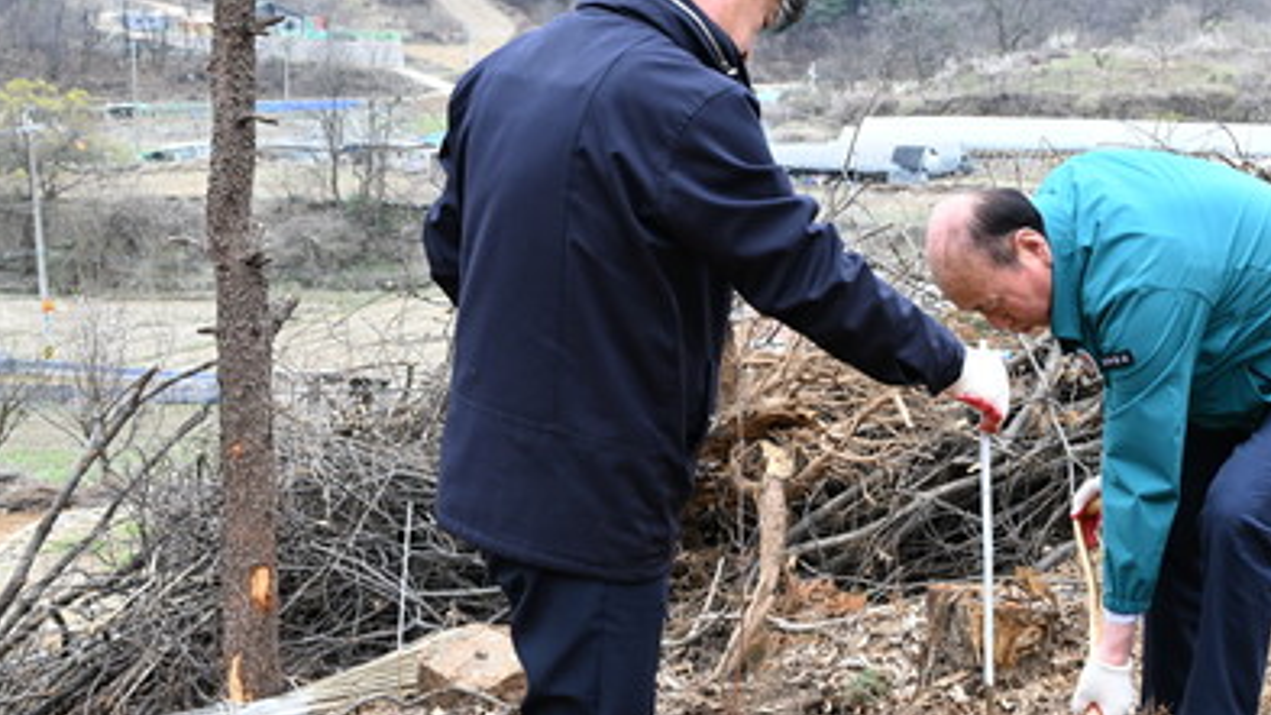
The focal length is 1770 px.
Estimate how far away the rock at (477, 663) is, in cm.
502.7
